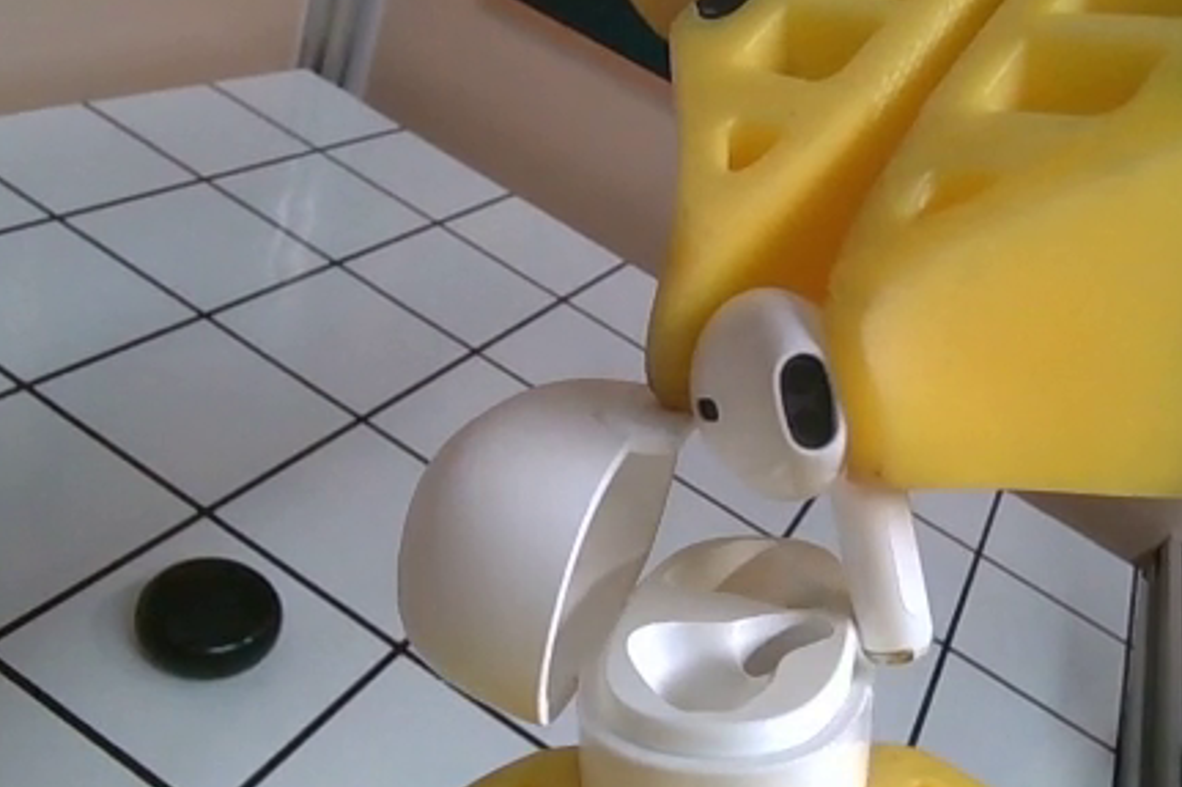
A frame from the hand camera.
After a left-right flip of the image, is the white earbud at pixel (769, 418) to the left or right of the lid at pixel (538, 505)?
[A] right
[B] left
[B] left
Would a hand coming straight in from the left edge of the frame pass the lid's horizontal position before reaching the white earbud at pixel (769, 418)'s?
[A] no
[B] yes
[B] yes
